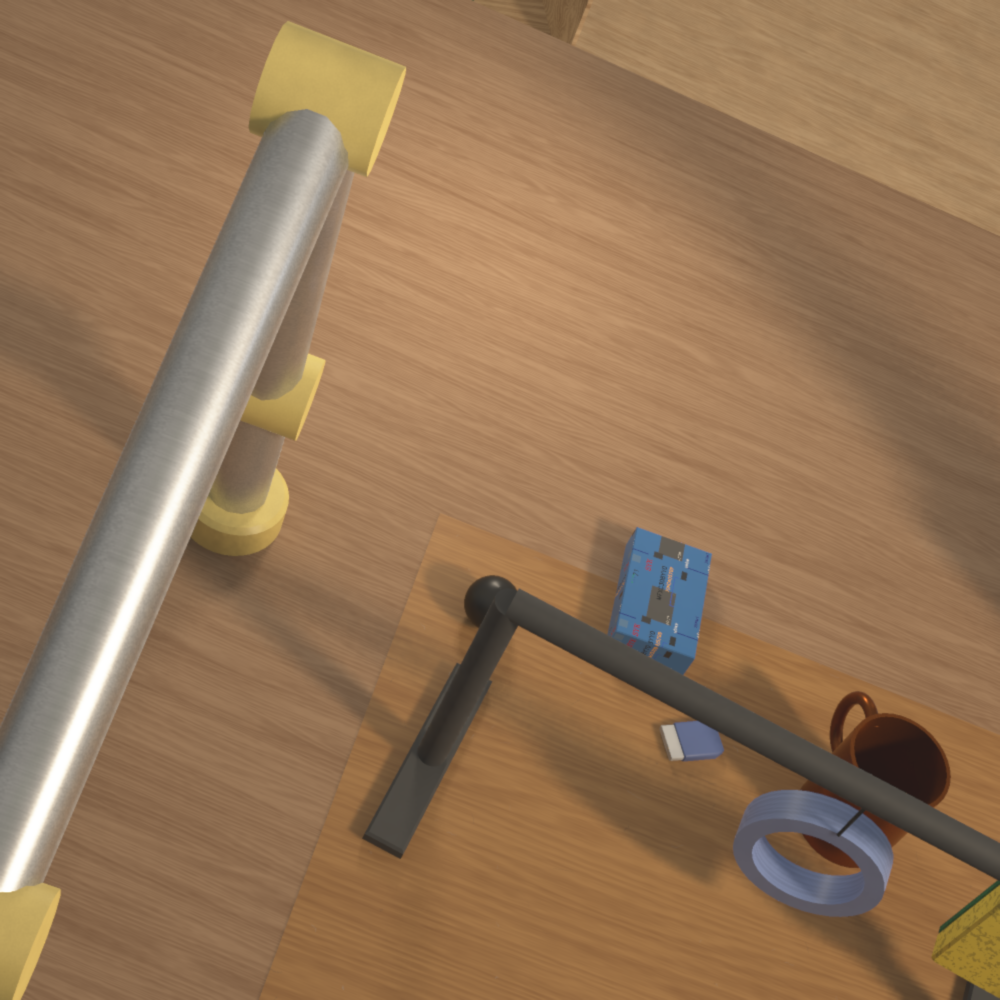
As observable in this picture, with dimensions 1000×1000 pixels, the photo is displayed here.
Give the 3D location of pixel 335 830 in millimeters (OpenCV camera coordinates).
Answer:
(-113, 226, 1173)

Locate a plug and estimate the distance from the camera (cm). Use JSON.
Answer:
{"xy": [691, 741], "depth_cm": 128.7}

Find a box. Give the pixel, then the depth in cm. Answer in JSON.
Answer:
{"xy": [660, 598], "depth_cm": 133.6}

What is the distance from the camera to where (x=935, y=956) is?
114.6 centimetres

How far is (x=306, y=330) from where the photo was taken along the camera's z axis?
42.54 inches

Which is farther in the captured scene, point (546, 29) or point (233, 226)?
point (546, 29)

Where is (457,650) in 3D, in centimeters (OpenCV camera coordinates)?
(-3.2, 11.3, 128.8)

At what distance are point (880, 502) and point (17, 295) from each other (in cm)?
75.1

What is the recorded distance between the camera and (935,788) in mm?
1238

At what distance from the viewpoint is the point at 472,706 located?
1.148m

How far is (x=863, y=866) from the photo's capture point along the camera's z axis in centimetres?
110.9

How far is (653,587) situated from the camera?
1.341 metres

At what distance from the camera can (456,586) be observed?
1.322 metres

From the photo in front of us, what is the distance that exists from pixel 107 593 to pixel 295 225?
20.7 cm

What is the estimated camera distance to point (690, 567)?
4.473ft

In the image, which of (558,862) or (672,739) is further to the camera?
(672,739)

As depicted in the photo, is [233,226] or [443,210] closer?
[233,226]

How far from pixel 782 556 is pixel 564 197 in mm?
423

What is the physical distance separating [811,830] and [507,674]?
0.280 m
